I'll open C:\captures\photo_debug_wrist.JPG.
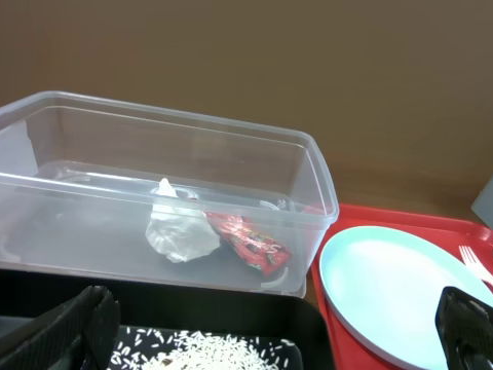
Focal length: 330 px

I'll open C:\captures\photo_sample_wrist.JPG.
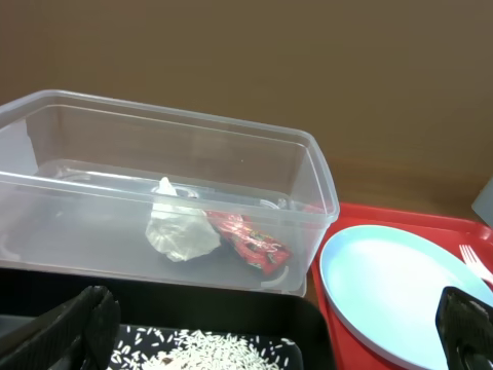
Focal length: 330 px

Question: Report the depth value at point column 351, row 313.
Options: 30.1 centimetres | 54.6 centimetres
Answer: 30.1 centimetres

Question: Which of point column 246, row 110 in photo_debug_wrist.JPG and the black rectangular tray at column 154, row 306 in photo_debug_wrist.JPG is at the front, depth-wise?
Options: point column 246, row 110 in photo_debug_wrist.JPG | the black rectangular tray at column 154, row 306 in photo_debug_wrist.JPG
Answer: the black rectangular tray at column 154, row 306 in photo_debug_wrist.JPG

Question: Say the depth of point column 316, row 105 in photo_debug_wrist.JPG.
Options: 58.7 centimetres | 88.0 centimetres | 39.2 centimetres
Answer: 58.7 centimetres

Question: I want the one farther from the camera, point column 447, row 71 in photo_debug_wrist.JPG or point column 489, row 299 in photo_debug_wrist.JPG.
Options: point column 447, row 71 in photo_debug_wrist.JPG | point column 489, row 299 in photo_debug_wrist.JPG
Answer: point column 447, row 71 in photo_debug_wrist.JPG

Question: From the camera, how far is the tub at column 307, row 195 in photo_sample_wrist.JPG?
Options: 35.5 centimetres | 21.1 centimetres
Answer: 35.5 centimetres

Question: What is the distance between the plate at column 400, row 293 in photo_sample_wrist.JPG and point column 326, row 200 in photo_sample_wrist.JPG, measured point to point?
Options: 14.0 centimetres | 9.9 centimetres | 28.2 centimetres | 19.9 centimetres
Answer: 14.0 centimetres

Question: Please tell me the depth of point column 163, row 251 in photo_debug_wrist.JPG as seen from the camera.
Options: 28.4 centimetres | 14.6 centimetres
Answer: 28.4 centimetres

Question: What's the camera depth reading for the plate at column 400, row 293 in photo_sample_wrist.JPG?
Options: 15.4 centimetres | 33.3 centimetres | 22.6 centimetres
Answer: 33.3 centimetres

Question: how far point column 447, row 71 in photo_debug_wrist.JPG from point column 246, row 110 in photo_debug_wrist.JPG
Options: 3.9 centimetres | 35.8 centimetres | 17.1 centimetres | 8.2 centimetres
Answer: 35.8 centimetres

